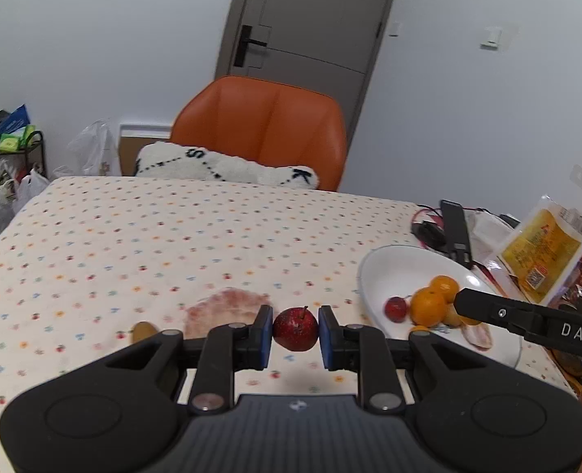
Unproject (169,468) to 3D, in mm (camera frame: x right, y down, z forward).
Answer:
(-21, 39, 37)

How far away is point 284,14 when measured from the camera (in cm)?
130.4

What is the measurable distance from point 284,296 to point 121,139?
152.4 cm

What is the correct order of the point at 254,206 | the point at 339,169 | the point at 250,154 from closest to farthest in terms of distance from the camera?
the point at 254,206 < the point at 339,169 < the point at 250,154

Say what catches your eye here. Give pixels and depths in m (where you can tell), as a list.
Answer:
- small red fruit [295, 329]: 0.136 m
- table [177, 229]: 0.356 m
- plate [385, 266]: 0.338 m
- brownish fruit [143, 331]

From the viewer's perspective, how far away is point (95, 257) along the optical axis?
0.903ft

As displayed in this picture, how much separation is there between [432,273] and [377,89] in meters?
1.523

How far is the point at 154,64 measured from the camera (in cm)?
128.8

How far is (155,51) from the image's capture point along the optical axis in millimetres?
1251

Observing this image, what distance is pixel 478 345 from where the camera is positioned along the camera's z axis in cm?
27.3

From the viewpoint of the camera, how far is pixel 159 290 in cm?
26.6

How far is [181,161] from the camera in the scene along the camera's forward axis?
0.701m

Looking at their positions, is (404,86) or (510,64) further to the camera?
(404,86)

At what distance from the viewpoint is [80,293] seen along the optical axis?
0.232 metres

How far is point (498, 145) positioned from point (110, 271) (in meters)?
1.147

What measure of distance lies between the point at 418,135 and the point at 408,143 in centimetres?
7.5

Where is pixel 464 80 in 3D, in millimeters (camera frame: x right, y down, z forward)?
(703, -645, 974)

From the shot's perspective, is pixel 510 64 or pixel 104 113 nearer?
pixel 510 64
